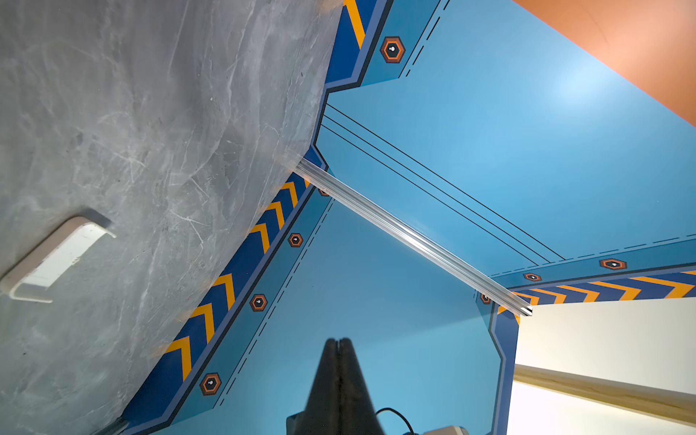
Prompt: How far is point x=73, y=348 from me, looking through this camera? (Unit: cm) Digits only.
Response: 24.0

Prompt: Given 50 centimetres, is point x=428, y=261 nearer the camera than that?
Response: No.

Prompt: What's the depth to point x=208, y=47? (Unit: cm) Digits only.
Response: 20.1

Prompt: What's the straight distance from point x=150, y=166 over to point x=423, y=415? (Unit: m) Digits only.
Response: 0.847

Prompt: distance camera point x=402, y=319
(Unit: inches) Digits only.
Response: 30.2

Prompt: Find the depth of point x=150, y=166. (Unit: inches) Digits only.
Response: 8.3

